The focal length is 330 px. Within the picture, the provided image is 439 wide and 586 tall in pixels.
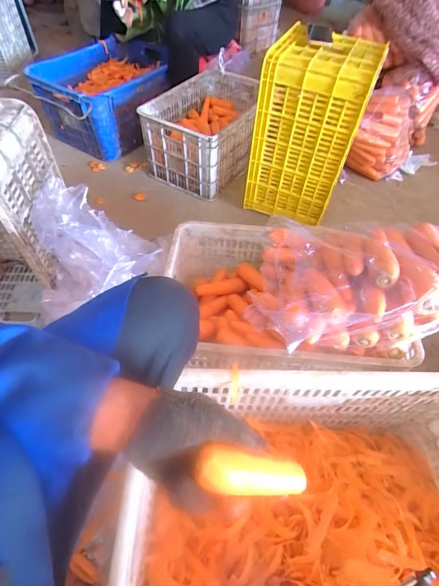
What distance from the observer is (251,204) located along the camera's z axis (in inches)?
49.73

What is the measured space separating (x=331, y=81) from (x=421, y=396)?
31.62 inches

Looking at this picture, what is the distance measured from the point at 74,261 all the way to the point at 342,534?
79.3 cm

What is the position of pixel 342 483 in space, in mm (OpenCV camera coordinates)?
(238, 369, 633)

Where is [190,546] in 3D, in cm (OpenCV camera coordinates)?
(-4.8, 41.2, 53.0)

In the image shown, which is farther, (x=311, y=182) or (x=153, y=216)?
(x=153, y=216)

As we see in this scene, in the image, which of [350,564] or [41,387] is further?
[350,564]

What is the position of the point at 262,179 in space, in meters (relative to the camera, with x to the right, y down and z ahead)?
(0.153, -0.406, 1.170)

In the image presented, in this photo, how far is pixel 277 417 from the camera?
0.672 meters

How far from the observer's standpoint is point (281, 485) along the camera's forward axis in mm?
290

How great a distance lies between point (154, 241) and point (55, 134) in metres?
0.963

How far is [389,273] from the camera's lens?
0.560 metres

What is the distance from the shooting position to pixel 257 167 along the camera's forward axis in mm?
1133

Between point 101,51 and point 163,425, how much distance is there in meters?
1.711

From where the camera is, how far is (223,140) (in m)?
1.197

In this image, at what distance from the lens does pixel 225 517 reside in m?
0.560

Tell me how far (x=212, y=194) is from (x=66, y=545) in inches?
47.12

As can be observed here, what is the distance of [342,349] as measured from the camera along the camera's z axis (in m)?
0.604

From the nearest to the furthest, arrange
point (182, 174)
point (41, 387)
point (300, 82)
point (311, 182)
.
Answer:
1. point (41, 387)
2. point (300, 82)
3. point (311, 182)
4. point (182, 174)

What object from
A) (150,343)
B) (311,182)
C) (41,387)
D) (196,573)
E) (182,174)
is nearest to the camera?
(41,387)

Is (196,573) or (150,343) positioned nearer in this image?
(150,343)

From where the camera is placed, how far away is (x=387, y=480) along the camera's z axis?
67.2 cm

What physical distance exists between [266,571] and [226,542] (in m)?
0.074
